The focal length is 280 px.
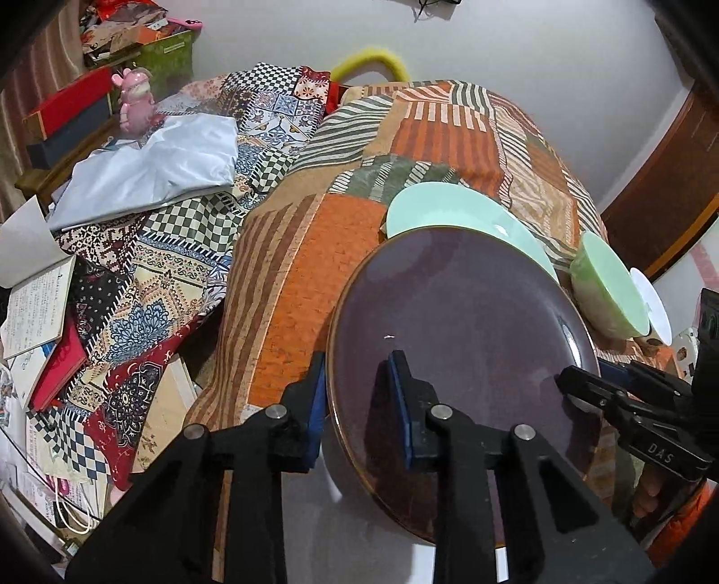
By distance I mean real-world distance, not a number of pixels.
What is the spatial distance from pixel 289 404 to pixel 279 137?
72.5 centimetres

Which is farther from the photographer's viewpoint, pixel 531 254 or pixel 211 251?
pixel 211 251

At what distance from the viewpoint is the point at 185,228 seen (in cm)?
34.7

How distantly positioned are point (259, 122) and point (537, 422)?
0.830 meters

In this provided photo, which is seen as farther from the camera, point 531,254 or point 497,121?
point 497,121

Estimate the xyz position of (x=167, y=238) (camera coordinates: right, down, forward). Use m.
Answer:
(-0.290, -0.078, 0.338)

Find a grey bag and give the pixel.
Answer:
[148,170]

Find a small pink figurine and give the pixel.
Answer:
(134, 101)

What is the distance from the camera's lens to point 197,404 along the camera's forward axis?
193mm

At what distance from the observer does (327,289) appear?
0.171 m

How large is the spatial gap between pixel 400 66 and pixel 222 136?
1.113m

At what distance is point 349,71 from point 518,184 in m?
1.220

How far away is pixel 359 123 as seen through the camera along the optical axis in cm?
40.7

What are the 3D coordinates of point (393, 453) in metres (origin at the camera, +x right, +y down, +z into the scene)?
(0.013, 0.065, 0.096)

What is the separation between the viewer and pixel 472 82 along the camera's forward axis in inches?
42.81

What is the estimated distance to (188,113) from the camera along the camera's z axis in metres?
0.516

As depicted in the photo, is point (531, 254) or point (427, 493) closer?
point (427, 493)

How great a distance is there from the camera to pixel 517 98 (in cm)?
111.3

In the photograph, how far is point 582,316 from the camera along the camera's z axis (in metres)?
0.221
